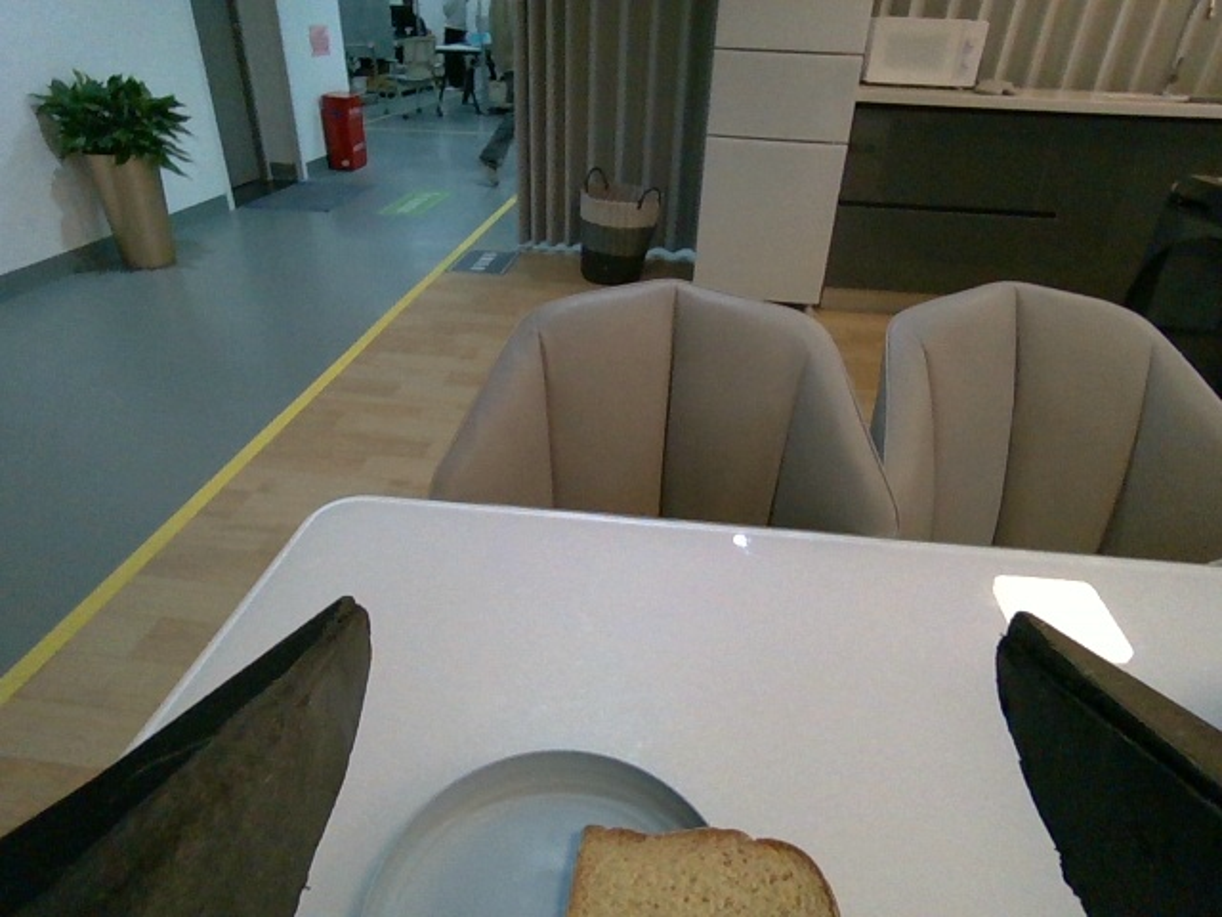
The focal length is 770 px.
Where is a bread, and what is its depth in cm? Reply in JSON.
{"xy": [701, 881], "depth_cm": 39.3}
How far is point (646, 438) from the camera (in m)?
0.84
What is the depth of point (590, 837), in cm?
43.1
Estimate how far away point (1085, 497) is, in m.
0.87
